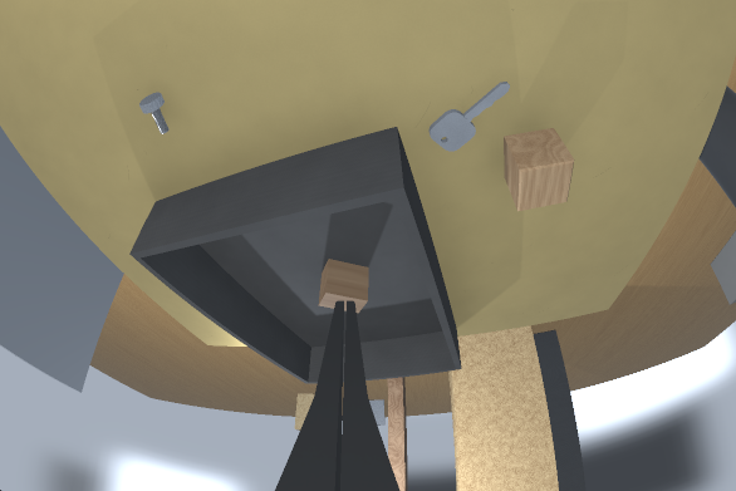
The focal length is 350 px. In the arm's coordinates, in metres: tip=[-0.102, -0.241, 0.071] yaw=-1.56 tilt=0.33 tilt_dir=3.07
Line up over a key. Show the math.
Key: at (462, 123)
Spot straight below the gripper: (355, 120)
Error right in the image: about 0.060 m
Error up in the image: about 0.003 m
Image right, in the arm's axes = (cos(yaw), sin(yaw)) = (cos(-1.56), sin(-1.56)) = (0.011, -1.000)
Image up, in the arm's axes = (-sin(yaw), cos(yaw)) = (1.000, 0.011)
Move = error right * image right + error up * image up = 0.060 * (0.011, -1.000) + 0.003 * (1.000, 0.011) = (0.004, -0.060) m
Target = tip + move = (-0.102, -0.241) + (0.004, -0.060) = (-0.098, -0.301) m
Distance to move = sqrt(0.004^2 + (-0.060)^2) = 0.060 m
Lined up to begin with (within 0.02 m)? 0.060 >= 0.02, so no
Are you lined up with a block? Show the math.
Block: at (536, 168)
Spot straight below the gripper: (355, 120)
Error right in the image: about 0.097 m
Error up in the image: about -0.003 m
Image right, in the arm's axes = (cos(yaw), sin(yaw)) = (cos(-1.56), sin(-1.56)) = (0.011, -1.000)
Image up, in the arm's axes = (-sin(yaw), cos(yaw)) = (1.000, 0.011)
Move = error right * image right + error up * image up = 0.097 * (0.011, -1.000) + (-0.003) * (1.000, 0.011) = (-0.002, -0.097) m
Target = tip + move = (-0.102, -0.241) + (-0.002, -0.097) = (-0.104, -0.338) m
Distance to move = sqrt((-0.002)^2 + (-0.097)^2) = 0.097 m
Lined up (within 0.02 m)? 0.097 >= 0.02, so no
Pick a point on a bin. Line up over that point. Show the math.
Bin: at (294, 258)
Spot straight below the gripper: (355, 120)
Error right in the image: about -0.049 m
Error up in the image: about -0.126 m
Image right, in the arm's axes = (cos(yaw), sin(yaw)) = (cos(-1.56), sin(-1.56)) = (0.011, -1.000)
Image up, in the arm's axes = (-sin(yaw), cos(yaw)) = (1.000, 0.011)
Move = error right * image right + error up * image up = -0.049 * (0.011, -1.000) + (-0.126) * (1.000, 0.011) = (-0.127, 0.048) m
Target = tip + move = (-0.102, -0.241) + (-0.127, 0.048) = (-0.229, -0.193) m
Distance to move = sqrt((-0.127)^2 + 0.048^2) = 0.136 m
Lined up to begin with (within 0.02 m)? 0.136 >= 0.02, so no
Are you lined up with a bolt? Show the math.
Bolt: at (153, 106)
Spot straight below the gripper: (355, 120)
Error right in the image: about -0.112 m
Error up in the image: about 0.022 m
Image right, in the arm's axes = (cos(yaw), sin(yaw)) = (cos(-1.56), sin(-1.56)) = (0.011, -1.000)
Image up, in the arm's axes = (-sin(yaw), cos(yaw)) = (1.000, 0.011)
Move = error right * image right + error up * image up = -0.112 * (0.011, -1.000) + 0.022 * (1.000, 0.011) = (0.021, 0.112) m
Target = tip + move = (-0.102, -0.241) + (0.021, 0.112) = (-0.081, -0.129) m
Distance to move = sqrt(0.021^2 + 0.112^2) = 0.114 m
Lined up (within 0.02 m)? 0.114 >= 0.02, so no
